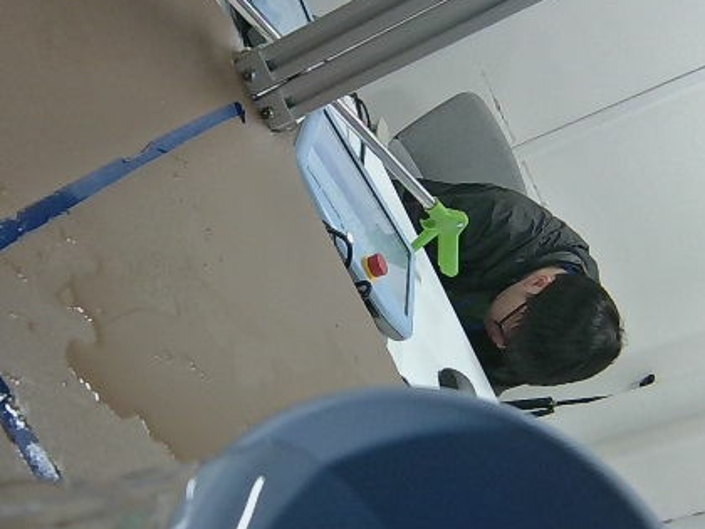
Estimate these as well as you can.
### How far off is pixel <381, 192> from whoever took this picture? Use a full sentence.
Pixel <381, 192> appears at a camera distance of 1203mm.

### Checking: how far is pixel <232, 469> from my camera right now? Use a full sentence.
The camera sees pixel <232, 469> at a depth of 236mm.

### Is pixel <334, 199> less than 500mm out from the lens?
No.

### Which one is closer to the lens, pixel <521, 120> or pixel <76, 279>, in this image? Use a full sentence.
For pixel <521, 120> versus pixel <76, 279>, closer to the camera is pixel <76, 279>.

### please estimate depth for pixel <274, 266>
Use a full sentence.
The estimated depth of pixel <274, 266> from the camera is 547mm.

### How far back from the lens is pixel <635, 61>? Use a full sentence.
The image puts pixel <635, 61> at a depth of 2391mm.

